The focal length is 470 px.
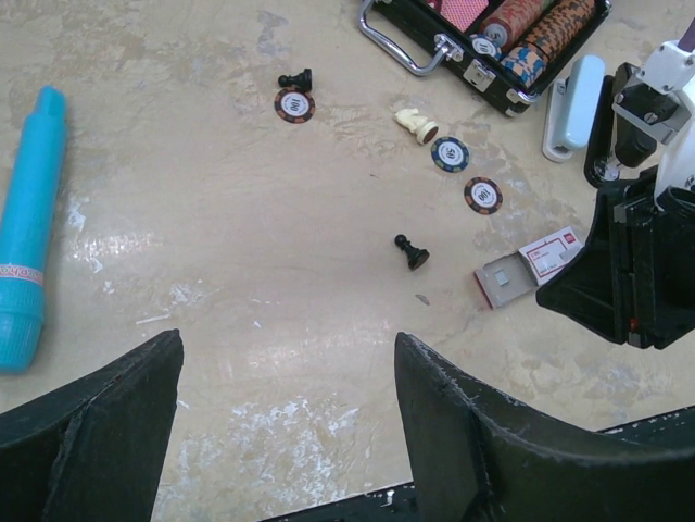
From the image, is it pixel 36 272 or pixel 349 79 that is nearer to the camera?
pixel 36 272

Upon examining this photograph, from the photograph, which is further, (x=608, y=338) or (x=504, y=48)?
(x=504, y=48)

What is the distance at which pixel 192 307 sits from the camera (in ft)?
1.200

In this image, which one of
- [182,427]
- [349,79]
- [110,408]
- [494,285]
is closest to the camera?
[110,408]

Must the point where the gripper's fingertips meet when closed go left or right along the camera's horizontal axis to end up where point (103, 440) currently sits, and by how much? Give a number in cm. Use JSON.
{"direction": "left", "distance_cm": 2.8}

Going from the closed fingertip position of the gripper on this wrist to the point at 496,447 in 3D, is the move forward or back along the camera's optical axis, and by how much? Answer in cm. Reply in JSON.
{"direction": "back", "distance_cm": 7.5}

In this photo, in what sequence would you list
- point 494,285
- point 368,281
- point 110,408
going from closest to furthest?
point 110,408, point 368,281, point 494,285

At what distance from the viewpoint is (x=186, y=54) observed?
439 mm

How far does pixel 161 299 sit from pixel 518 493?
1.122ft

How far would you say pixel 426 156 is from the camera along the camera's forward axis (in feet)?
1.537

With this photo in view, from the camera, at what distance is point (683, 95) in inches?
9.50

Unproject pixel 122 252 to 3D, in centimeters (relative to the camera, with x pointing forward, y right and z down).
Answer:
(36.5, -18.3, -0.7)

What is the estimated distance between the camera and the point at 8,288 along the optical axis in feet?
0.979

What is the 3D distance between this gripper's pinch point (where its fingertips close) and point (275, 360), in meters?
0.231

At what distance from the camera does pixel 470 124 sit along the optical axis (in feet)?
1.626

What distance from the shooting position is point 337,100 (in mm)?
464

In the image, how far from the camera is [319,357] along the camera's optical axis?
379 millimetres

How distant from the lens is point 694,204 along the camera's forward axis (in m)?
0.258

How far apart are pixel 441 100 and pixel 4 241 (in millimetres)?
417

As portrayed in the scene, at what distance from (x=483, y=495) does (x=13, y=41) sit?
1.691 feet

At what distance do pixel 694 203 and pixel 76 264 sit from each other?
41.0 centimetres

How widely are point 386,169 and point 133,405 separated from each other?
0.380 m

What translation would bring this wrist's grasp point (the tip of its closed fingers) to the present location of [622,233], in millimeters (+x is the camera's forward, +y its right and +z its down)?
(122, 171, -41)

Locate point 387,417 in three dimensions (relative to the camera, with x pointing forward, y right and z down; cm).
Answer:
(37.7, 3.1, 12.5)

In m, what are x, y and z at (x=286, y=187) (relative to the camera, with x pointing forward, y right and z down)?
(0.419, -0.056, -0.066)

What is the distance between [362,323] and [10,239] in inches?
10.79

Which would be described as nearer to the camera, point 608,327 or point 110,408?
point 110,408
